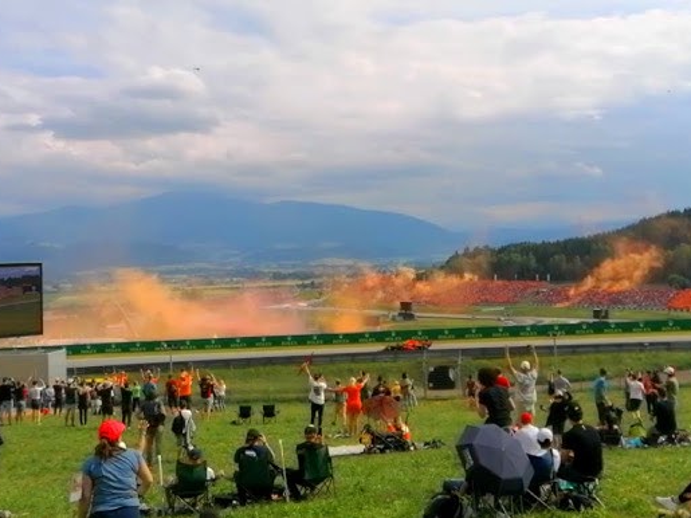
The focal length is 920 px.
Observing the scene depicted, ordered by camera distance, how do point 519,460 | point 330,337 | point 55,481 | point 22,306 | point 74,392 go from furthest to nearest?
point 330,337, point 22,306, point 74,392, point 55,481, point 519,460

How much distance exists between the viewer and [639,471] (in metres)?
14.3

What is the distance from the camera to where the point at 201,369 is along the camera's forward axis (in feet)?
165

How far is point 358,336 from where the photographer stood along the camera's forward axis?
65019mm

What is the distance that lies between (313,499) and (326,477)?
1.39 feet

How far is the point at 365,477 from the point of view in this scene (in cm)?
1498

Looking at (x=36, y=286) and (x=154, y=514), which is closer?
(x=154, y=514)

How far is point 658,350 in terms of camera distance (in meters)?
52.9

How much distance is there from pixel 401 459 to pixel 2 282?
31574 millimetres

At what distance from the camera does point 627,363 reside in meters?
50.2

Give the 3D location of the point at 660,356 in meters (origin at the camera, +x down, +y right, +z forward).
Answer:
(5.43, 17.60, 51.53)

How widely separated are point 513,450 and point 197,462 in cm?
461

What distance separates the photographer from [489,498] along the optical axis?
10.5 meters

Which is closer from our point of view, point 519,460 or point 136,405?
point 519,460

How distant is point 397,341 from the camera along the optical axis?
6487 cm

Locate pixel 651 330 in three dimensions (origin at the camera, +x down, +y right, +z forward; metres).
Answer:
(4.99, 21.23, 64.05)

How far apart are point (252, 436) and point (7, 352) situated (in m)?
35.4

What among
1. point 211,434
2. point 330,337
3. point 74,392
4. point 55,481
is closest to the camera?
point 55,481

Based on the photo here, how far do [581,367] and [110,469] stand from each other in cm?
4386

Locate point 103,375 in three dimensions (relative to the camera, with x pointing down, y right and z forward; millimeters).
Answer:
(6186, -12869, 48763)

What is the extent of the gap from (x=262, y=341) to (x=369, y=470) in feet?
166

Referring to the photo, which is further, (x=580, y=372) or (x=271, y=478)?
(x=580, y=372)

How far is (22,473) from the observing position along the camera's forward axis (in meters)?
18.7
